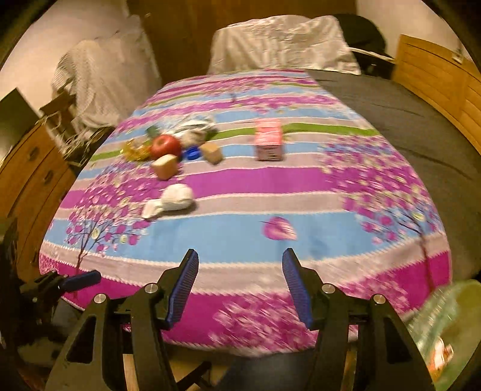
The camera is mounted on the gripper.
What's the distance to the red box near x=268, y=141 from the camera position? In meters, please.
About 0.358 m.
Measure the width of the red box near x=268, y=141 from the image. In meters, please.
About 0.058 m.
